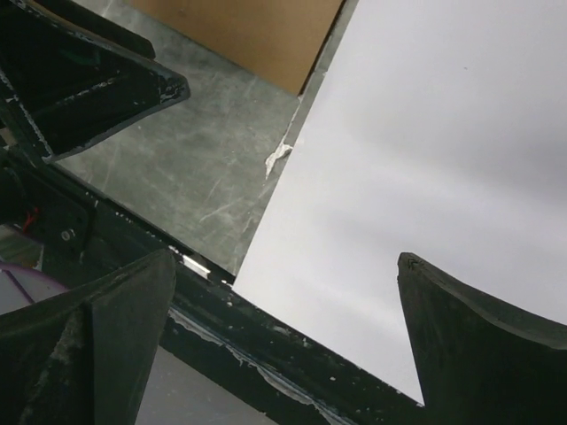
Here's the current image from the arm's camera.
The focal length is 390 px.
Operator: sideways offset the brown backing board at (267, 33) vs gripper
Answer in a sentence.
Robot: Compared with the fingertips, the brown backing board sits off to the side by 1.8 cm left.
Operator: Is the white sheet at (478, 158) leftwards compared to the claw? Return a boolean.
Robot: False
